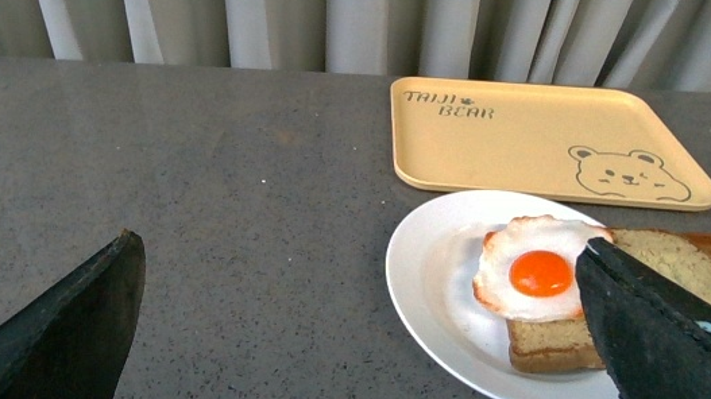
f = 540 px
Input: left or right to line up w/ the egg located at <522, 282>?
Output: right
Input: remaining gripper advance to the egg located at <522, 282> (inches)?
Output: 7.5 in
